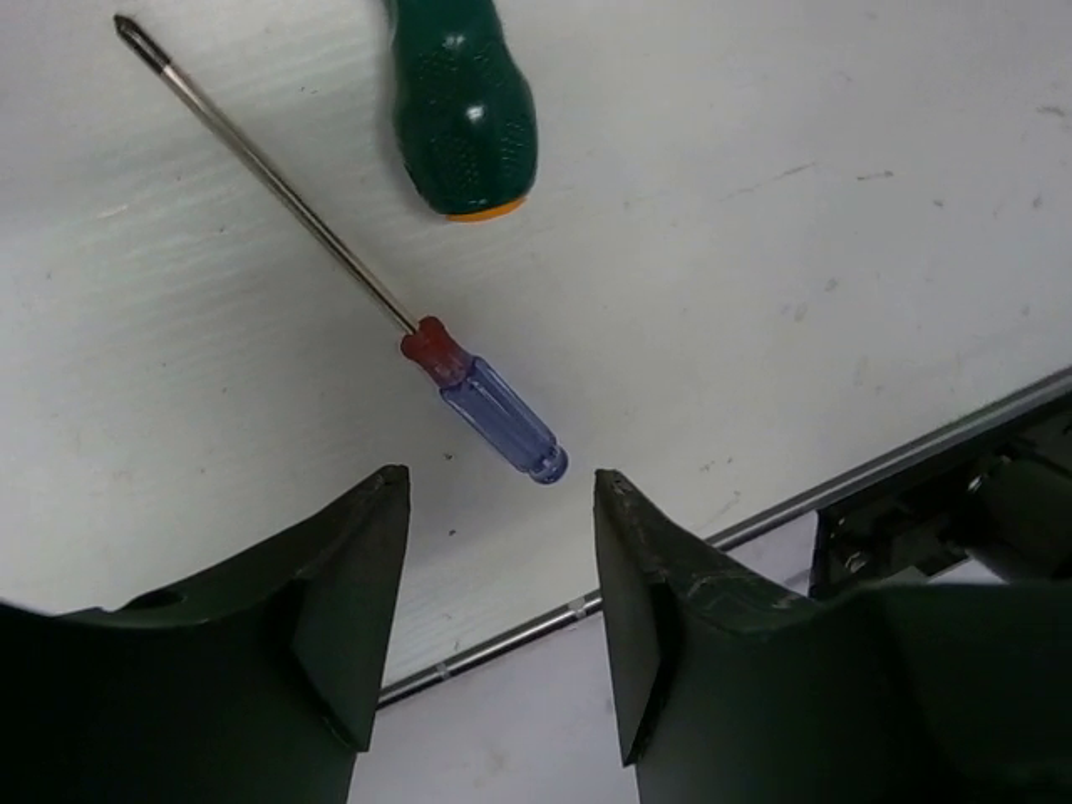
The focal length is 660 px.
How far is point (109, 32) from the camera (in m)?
0.14
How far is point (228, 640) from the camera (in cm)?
6.2
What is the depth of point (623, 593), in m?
0.10
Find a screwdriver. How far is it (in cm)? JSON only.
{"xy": [471, 386], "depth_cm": 20.3}
